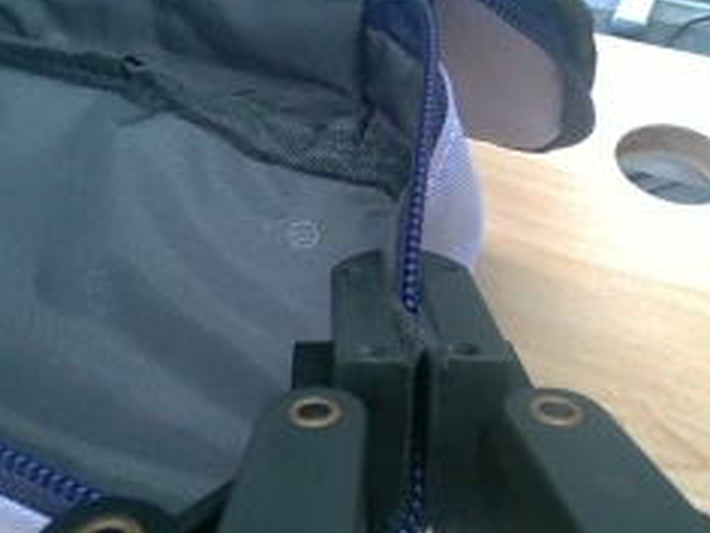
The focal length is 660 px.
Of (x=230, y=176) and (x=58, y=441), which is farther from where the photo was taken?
(x=230, y=176)

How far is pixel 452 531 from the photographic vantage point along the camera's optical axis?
0.08m

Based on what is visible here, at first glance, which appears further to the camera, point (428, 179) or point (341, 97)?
point (341, 97)

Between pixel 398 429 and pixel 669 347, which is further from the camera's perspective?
pixel 669 347

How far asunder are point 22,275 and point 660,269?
21.3 cm

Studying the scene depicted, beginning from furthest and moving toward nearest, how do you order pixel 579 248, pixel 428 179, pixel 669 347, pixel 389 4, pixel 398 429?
pixel 579 248
pixel 669 347
pixel 389 4
pixel 428 179
pixel 398 429

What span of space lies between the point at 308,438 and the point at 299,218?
0.315 feet

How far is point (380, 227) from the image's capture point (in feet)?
0.51

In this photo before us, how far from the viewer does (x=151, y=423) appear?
0.390ft

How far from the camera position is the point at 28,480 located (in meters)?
0.09

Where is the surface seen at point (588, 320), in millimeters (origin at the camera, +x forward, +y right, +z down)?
(232, 82, 19)

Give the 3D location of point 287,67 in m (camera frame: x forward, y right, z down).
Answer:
(0.172, -0.018, -0.052)

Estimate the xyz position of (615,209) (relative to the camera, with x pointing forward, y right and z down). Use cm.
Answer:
(26.5, 10.4, -2.3)

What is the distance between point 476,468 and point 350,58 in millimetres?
118

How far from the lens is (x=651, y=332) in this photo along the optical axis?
22.9 centimetres

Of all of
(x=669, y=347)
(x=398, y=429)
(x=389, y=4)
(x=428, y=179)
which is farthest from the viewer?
(x=669, y=347)

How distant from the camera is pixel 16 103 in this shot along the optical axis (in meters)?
0.18

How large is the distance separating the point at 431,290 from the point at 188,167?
9.4 cm

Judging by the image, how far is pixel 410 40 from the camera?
0.15 meters

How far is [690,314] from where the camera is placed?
23.3 cm

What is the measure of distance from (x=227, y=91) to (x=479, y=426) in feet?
0.42

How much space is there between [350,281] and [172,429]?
4.6 centimetres

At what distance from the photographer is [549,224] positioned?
26.1cm
